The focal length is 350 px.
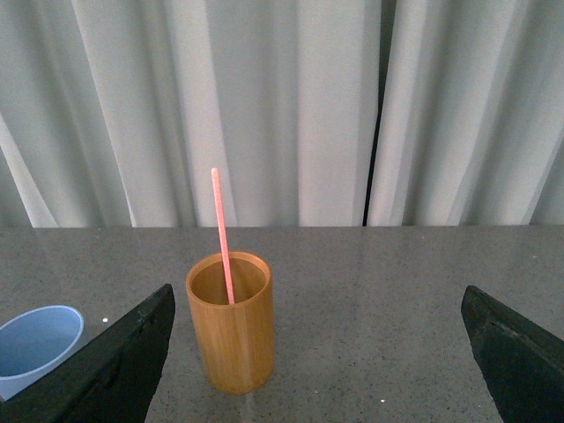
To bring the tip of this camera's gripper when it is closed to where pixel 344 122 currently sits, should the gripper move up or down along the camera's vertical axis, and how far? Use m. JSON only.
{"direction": "up", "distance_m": 0.170}

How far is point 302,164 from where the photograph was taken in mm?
602

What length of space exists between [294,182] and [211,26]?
28.7cm

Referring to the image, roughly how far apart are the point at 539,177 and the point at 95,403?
28.89 inches

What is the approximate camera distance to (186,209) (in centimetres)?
68.0

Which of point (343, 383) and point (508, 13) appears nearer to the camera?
point (343, 383)

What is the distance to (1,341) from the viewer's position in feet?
1.013

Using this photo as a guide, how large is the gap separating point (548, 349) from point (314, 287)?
444mm

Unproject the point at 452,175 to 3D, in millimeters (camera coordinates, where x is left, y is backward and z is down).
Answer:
(-294, -605, -69)

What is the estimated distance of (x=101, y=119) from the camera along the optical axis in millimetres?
558

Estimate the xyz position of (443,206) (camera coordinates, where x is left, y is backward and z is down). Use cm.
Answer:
(-29.4, -64.0, -1.7)

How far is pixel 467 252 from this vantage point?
0.580 m

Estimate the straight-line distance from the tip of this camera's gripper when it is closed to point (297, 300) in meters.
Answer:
0.400

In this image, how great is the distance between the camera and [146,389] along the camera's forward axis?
0.278ft

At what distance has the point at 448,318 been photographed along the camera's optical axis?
455mm

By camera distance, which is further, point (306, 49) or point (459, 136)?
point (459, 136)

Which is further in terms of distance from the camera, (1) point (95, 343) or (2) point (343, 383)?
(2) point (343, 383)

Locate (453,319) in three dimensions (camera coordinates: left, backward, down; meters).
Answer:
(-0.222, -0.454, 0.135)

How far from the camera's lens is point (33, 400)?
60 millimetres

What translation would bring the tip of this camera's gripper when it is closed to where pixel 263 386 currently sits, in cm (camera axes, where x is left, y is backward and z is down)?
(2.9, -27.5, 16.1)

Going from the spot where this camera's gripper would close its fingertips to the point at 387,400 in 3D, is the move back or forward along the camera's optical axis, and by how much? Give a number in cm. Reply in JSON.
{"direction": "forward", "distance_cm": 25.9}

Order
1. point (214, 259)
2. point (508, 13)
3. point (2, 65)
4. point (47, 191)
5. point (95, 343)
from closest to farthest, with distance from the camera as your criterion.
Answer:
point (95, 343)
point (214, 259)
point (508, 13)
point (2, 65)
point (47, 191)

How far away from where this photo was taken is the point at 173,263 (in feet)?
1.836

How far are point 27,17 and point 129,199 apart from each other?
11.89 inches

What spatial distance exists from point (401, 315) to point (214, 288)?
251 mm

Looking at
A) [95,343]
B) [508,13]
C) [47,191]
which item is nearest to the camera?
[95,343]

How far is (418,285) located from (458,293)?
0.181 ft
